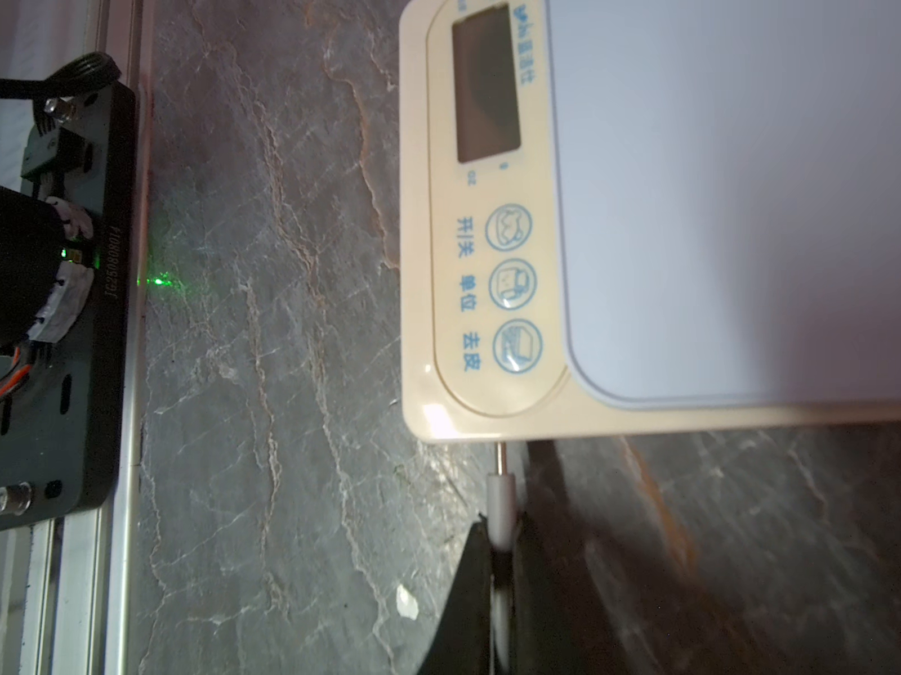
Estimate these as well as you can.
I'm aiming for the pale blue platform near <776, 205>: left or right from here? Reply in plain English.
Right for the pale blue platform near <776, 205>.
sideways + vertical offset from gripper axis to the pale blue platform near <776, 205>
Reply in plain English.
Move the gripper 0.053 m right and 0.076 m up.
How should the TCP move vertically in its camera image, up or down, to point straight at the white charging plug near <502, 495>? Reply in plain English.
Move the hand up.
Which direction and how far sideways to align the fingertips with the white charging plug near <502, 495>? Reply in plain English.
Approximately 0.002 m right.
